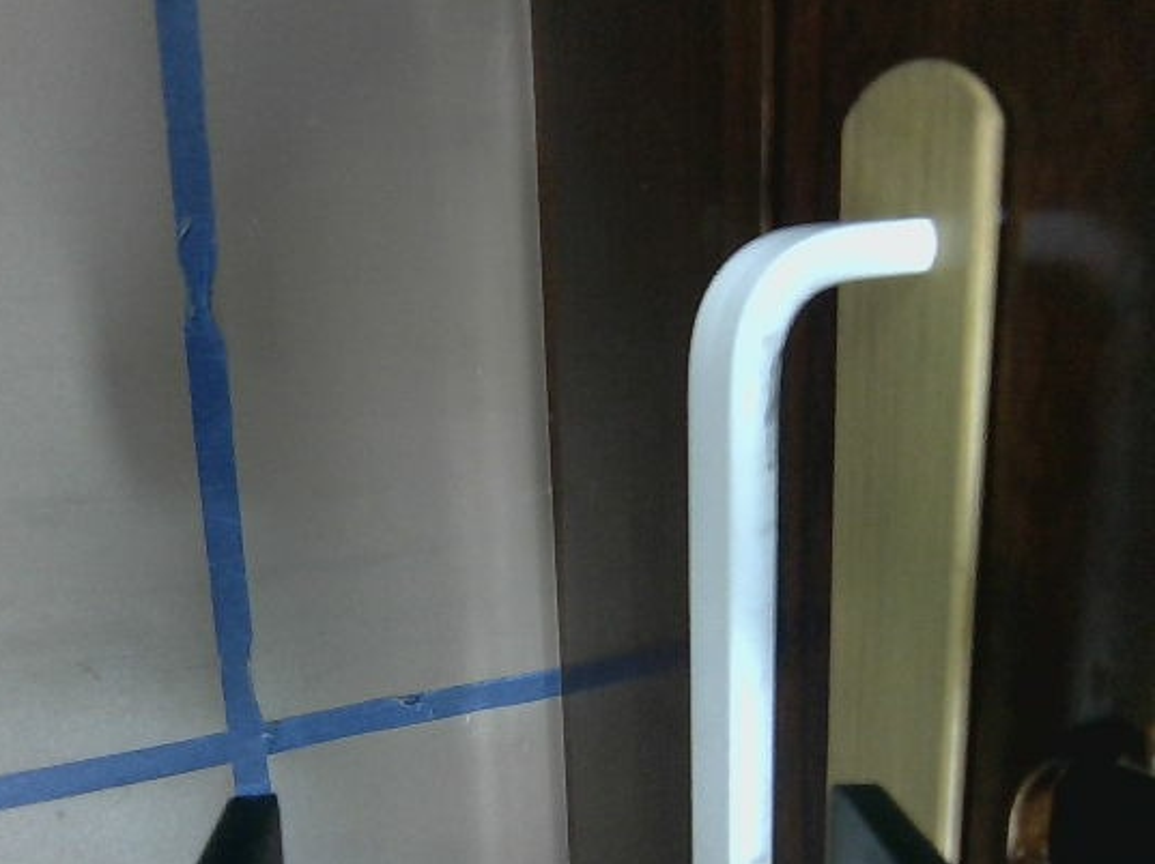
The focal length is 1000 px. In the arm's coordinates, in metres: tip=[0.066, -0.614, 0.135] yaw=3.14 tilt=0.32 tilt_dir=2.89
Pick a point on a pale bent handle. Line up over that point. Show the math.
Pale bent handle: pixel (734, 592)
Spot straight below the gripper: (369, 576)
Gap right in the image ≈ 0.021 m
Gap up in the image ≈ 0.042 m
Image right, in the arm's axes = (cos(yaw), sin(yaw)) = (cos(3.14), sin(3.14)) = (-1.000, 0.002)
Image up, in the arm's axes = (-sin(yaw), cos(yaw)) = (-0.002, -1.000)
Move = gap right × image right + gap up × image up = 0.021 × (-1.000, 0.002) + 0.042 × (-0.002, -1.000) = (-0.021, -0.042) m
New position = tip + move = (0.066, -0.614) + (-0.021, -0.042) = (0.045, -0.656) m
Length of the move = √((-0.021)² + (-0.042)²) = 0.047 m
Lined up already (within 0.02 m)? 0.047 ≥ 0.02, so no
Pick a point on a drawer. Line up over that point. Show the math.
Drawer: pixel (1070, 418)
Spot straight below the gripper: (369, 576)
Gap right in the image ≈ 0.057 m
Gap up in the image ≈ 0.067 m
Image right, in the arm's axes = (cos(yaw), sin(yaw)) = (cos(3.14), sin(3.14)) = (-1.000, 0.002)
Image up, in the arm's axes = (-sin(yaw), cos(yaw)) = (-0.002, -1.000)
Move = gap right × image right + gap up × image up = 0.057 × (-1.000, 0.002) + 0.067 × (-0.002, -1.000) = (-0.057, -0.067) m
New position = tip + move = (0.066, -0.614) + (-0.057, -0.067) = (0.009, -0.681) m
Length of the move = √((-0.057)² + (-0.067)²) = 0.088 m
Lined up already (within 0.02 m)? 0.088 ≥ 0.02, so no
